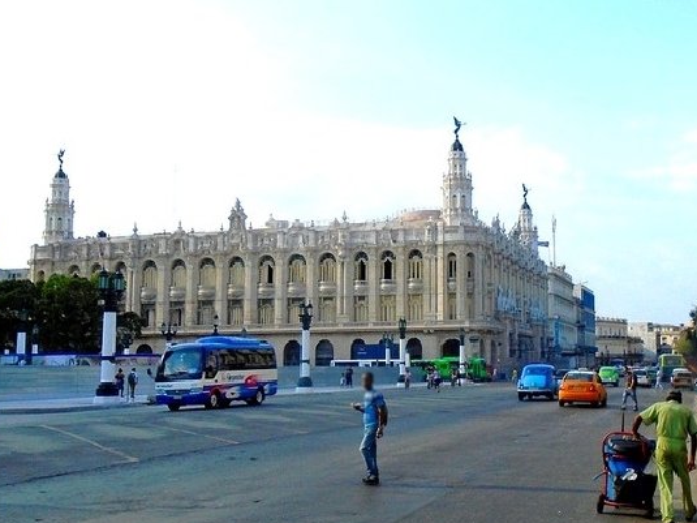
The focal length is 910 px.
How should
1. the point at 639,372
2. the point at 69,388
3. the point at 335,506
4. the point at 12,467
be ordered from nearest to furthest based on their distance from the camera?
the point at 335,506 → the point at 12,467 → the point at 69,388 → the point at 639,372

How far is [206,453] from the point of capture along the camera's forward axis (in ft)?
56.0

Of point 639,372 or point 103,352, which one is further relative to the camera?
point 639,372

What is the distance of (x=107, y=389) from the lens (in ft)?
132

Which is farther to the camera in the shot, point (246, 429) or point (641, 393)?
point (641, 393)

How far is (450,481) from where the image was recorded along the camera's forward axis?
503 inches

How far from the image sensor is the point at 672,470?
31.4ft

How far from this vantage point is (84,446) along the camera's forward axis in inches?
715

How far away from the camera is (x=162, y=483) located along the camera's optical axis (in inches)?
500

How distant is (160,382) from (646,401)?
70.7ft

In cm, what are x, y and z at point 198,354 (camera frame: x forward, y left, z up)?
(3520, 576, -356)

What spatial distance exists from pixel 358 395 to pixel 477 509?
37.2 m

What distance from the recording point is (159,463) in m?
15.3

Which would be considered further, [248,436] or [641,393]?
[641,393]

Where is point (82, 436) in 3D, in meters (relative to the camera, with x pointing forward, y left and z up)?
(20.72, 5.99, -3.93)

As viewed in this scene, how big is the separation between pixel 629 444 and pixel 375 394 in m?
3.77

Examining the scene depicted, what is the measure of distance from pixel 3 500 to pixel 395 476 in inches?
211

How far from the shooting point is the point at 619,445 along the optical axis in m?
10.1

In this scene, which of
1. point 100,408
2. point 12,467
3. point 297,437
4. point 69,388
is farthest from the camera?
point 69,388

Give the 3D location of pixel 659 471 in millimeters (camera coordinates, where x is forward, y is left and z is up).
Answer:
(9574, -3294, -2219)

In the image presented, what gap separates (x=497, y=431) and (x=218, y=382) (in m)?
15.7

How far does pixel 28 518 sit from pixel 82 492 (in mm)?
2002

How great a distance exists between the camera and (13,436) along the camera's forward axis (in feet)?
68.4
